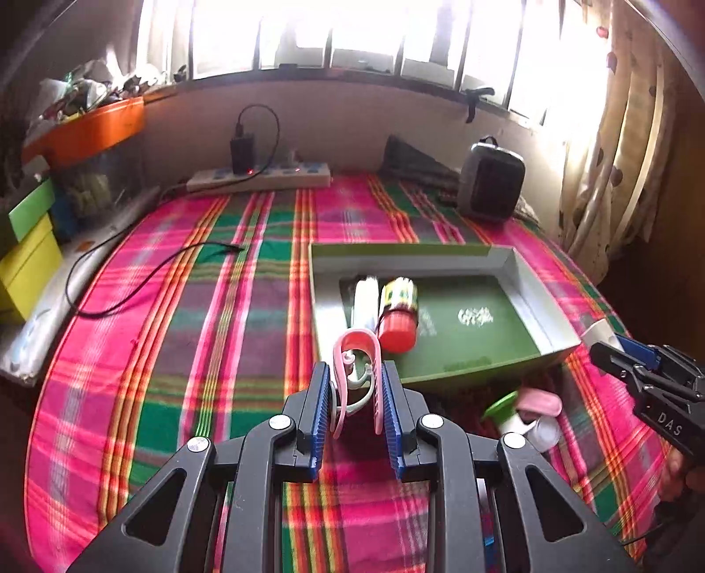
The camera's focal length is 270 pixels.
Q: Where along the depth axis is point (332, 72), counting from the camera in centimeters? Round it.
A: 38 cm
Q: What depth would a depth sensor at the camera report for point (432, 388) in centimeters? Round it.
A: 17 cm
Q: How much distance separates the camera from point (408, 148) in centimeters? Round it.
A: 48 cm
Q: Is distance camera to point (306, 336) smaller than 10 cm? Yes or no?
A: no
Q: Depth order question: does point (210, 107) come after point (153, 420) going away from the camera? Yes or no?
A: yes
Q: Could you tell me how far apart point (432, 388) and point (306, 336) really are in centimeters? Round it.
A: 10 cm
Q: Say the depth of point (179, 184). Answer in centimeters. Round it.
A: 44 cm
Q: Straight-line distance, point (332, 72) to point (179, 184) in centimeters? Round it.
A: 37 cm
